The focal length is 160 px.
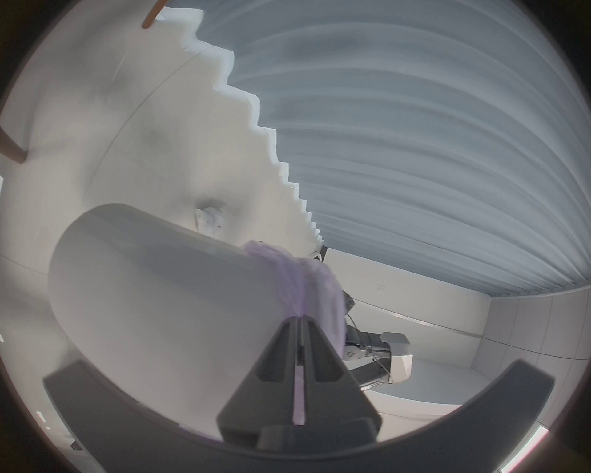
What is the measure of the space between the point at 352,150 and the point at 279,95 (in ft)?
1.181

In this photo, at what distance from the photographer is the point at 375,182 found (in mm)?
690

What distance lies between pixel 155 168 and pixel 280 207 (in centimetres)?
74.2

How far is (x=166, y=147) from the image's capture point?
33.4 centimetres

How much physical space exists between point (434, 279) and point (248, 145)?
2597 mm

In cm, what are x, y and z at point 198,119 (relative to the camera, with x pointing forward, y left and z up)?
(38.2, 30.4, 37.3)

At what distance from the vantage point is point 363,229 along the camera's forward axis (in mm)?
1238

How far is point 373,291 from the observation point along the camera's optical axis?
2050 millimetres

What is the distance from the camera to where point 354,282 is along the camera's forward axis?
2151 millimetres

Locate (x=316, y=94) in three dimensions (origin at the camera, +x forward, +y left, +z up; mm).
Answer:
(430, -74, 488)

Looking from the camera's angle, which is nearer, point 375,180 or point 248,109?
point 248,109

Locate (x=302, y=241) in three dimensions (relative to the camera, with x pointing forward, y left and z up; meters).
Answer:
(1.555, -0.077, -0.041)

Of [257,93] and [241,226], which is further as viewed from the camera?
[241,226]

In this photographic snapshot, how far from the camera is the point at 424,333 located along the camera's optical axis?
1.659 m

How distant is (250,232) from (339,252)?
1718 millimetres

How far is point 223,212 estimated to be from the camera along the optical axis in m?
0.611

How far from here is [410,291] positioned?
1.846m

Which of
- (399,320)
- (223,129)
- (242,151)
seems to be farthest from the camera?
(399,320)

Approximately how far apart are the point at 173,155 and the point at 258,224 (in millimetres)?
537

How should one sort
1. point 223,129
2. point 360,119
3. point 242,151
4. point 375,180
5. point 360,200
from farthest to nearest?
point 360,200 > point 375,180 > point 242,151 > point 223,129 > point 360,119

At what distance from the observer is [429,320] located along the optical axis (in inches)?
64.71

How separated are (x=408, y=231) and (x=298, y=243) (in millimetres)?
909

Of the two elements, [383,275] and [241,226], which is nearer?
[241,226]
